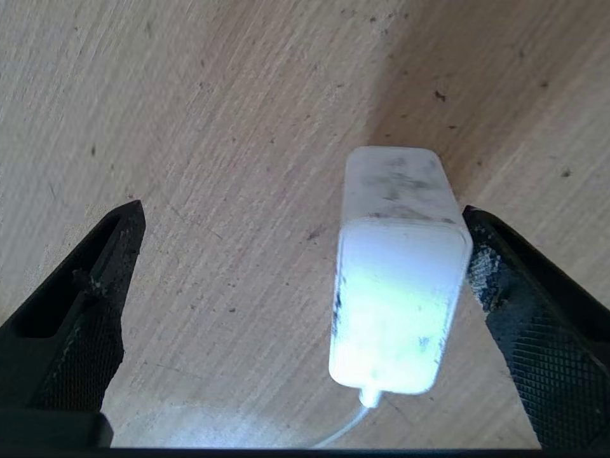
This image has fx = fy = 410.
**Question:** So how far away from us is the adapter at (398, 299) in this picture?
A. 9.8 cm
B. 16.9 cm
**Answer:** A.

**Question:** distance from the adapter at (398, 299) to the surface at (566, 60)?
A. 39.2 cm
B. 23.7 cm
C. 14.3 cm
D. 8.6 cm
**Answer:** D.

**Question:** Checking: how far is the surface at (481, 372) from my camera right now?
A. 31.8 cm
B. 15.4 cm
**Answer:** B.

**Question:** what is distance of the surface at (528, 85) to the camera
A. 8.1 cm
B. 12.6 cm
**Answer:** B.

